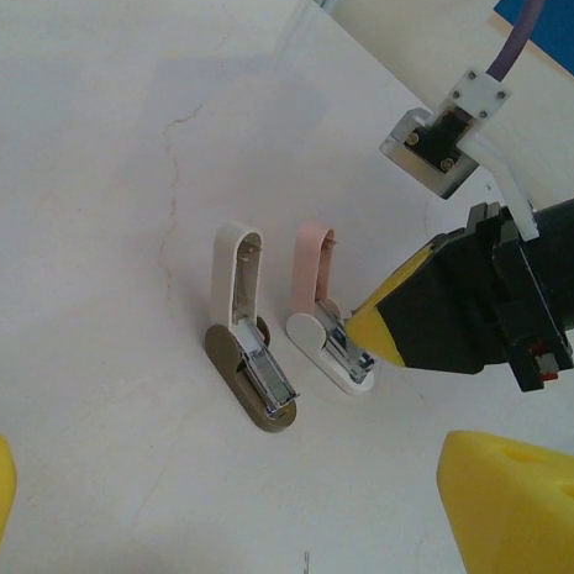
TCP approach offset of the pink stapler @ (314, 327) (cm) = 18.3
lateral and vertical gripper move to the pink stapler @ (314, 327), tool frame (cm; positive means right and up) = (5.5, -8.3)
